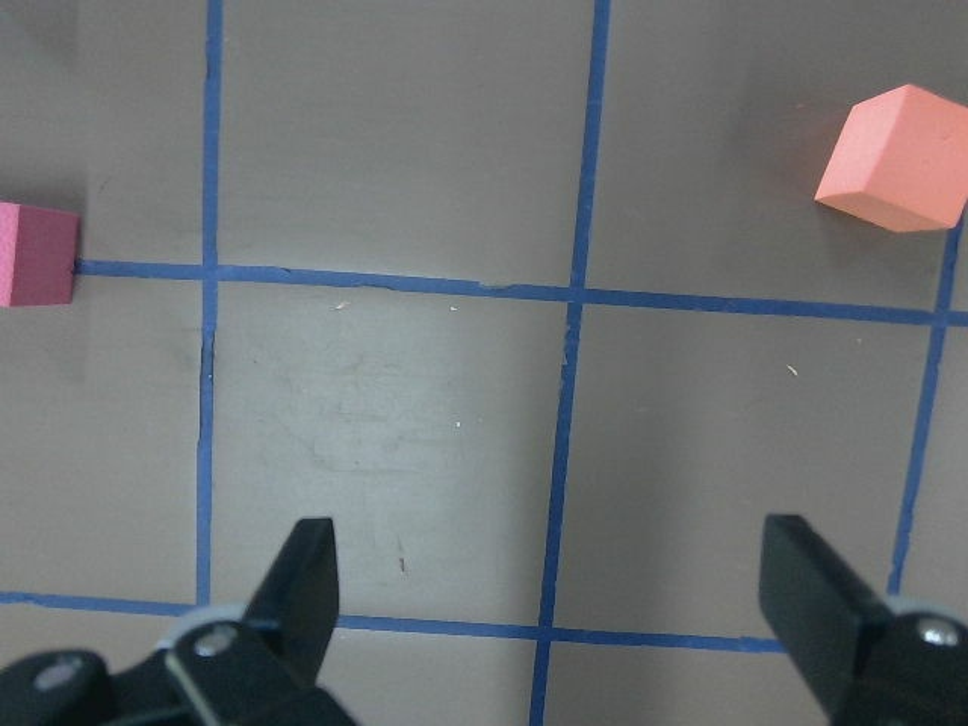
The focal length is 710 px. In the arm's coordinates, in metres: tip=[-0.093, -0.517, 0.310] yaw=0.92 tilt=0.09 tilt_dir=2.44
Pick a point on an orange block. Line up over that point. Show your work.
Orange block: pixel (896, 174)
Going straight down, the gripper lands at: (523, 363)
Offset right in the picture ≈ 0.208 m
Offset up in the picture ≈ 0.111 m
Picture right, in the arm's axes = (cos(yaw), sin(yaw)) = (cos(0.92), sin(0.92)) = (0.606, 0.796)
Picture up, in the arm's axes = (-sin(yaw), cos(yaw)) = (-0.796, 0.606)
Move = offset right × picture right + offset up × picture up = 0.208 × (0.606, 0.796) + 0.111 × (-0.796, 0.606) = (0.038, 0.233) m
Goal = tip + move = (-0.093, -0.517) + (0.038, 0.233) = (-0.055, -0.284) m
Length of the move = √(0.038² + 0.233²) = 0.236 m
Already lined up (within 0.02 m)? 0.236 ≥ 0.02, so no
